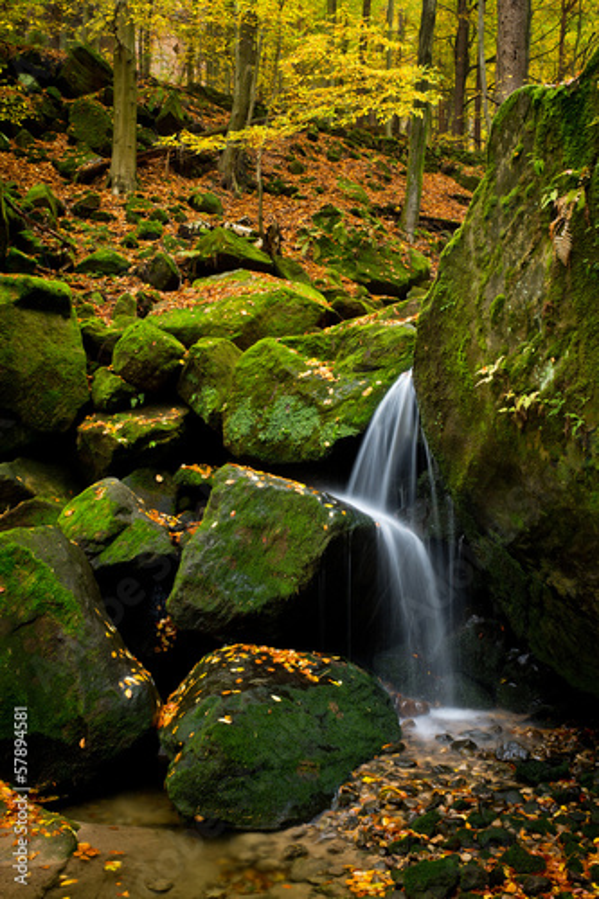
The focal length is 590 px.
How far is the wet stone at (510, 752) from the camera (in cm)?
475.4
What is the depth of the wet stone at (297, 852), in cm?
386.7
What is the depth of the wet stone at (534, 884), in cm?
326.3
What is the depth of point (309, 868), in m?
3.68
